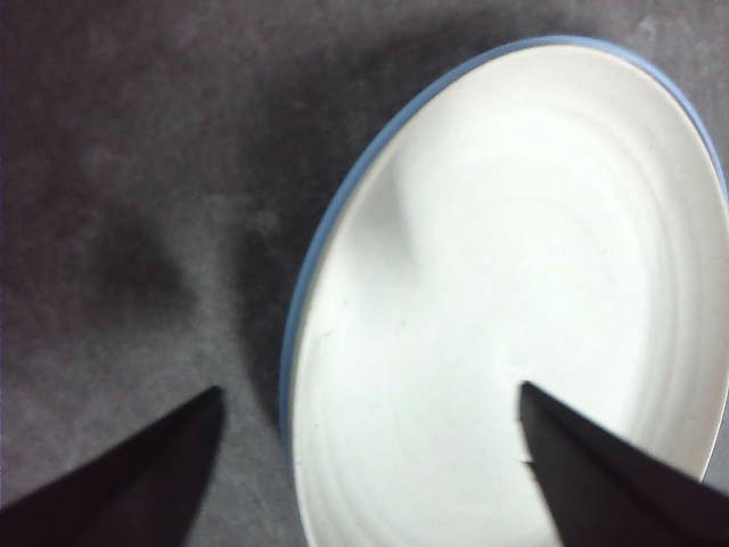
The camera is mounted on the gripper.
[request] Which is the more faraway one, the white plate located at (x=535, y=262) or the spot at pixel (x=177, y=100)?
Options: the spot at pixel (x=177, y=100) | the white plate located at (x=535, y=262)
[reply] the white plate located at (x=535, y=262)
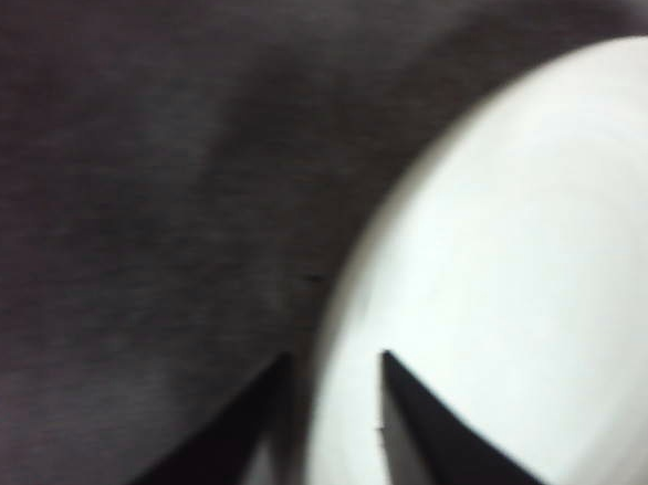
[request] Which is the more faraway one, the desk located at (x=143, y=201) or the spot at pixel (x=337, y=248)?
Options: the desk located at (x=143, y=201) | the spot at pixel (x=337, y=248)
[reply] the spot at pixel (x=337, y=248)
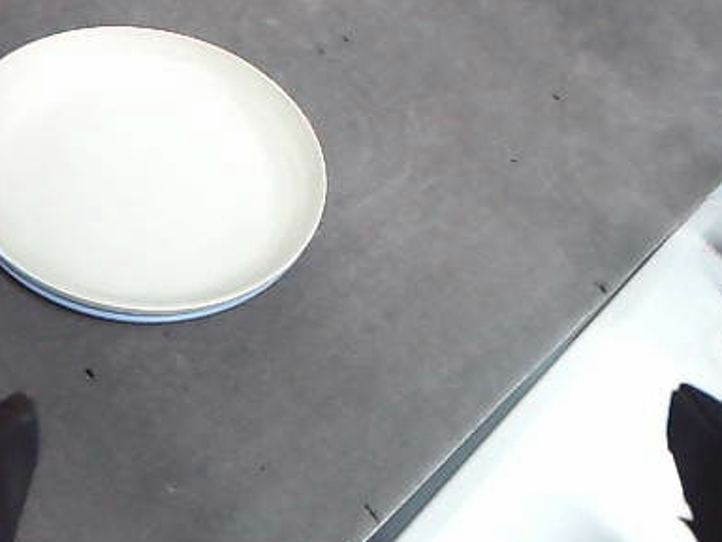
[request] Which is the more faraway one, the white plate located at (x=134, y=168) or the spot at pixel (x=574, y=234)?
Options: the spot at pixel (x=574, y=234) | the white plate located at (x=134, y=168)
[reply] the spot at pixel (x=574, y=234)
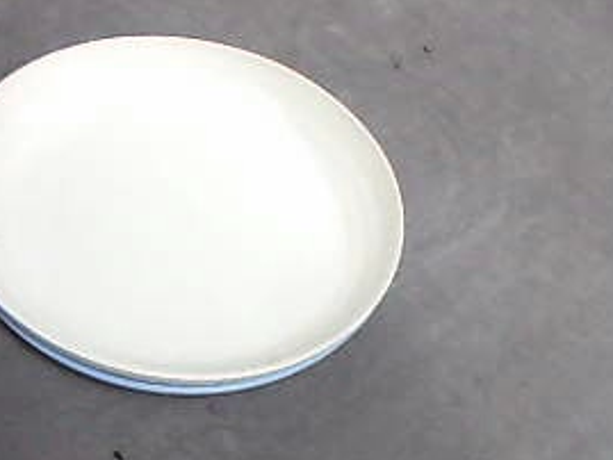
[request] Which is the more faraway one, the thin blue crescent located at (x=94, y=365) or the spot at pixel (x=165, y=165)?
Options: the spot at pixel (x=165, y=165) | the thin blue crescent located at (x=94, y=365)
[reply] the spot at pixel (x=165, y=165)
